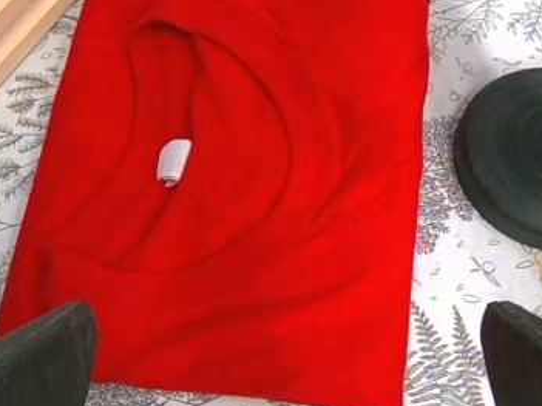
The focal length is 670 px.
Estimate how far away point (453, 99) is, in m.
0.393
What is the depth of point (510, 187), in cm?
35.4
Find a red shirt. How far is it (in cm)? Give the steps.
Position in the image: (249, 156)
Endpoints: (48, 126), (417, 208)
Span in pixels = √((417 - 48)² + (208 - 126)²) = 378 px
True span ≈ 20.0 cm
Depth = focal length · true span / span in pixels = 670 · 20.0 / 378 = 35.4 cm
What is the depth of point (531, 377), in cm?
12.0
